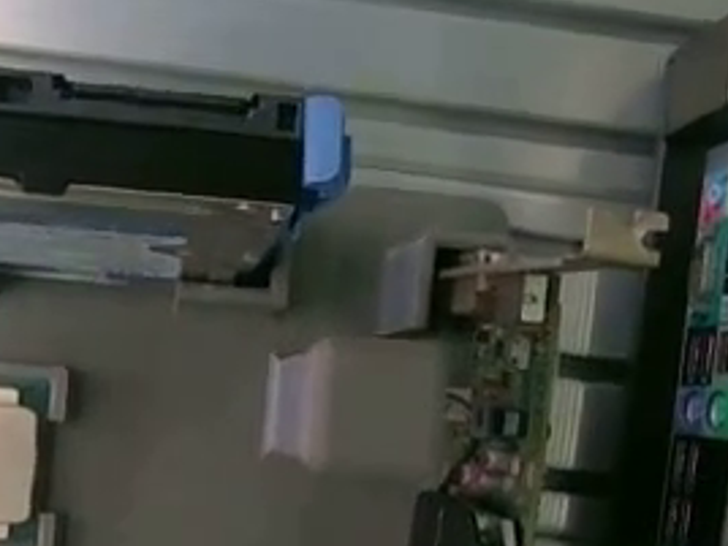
Depth check: is the surface at (134,343) in front of the surface at (12,101) from the camera's point of view? Answer yes or no.
Answer: no
Compared with the surface at (169,183), is the surface at (563,199) farther from the camera? Answer yes or no.
Answer: yes
how far away is the surface at (55,365) from the camera in this shot
(in meters)
Answer: 0.345 m
please estimate depth for the surface at (696,501)
(in meters)
Answer: 0.351 m
distance from camera to the surface at (283,395)? (in meters)
Answer: 0.345 m
Based on this photo, what's the distance between the surface at (134,343) and the surface at (12,101)? (in meters)
Answer: 0.152 m
